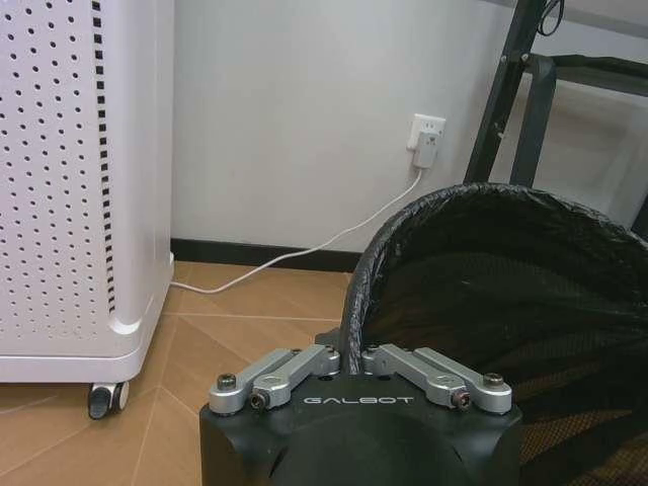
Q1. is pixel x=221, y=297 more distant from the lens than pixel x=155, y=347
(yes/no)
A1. yes

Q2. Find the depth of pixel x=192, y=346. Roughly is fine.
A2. 0.72 m

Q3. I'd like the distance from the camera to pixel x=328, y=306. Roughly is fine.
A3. 0.92 m

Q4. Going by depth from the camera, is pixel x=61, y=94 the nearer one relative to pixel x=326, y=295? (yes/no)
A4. yes

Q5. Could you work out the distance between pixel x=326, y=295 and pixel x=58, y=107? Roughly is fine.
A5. 0.68 m

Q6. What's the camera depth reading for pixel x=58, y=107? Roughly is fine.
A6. 0.39 m

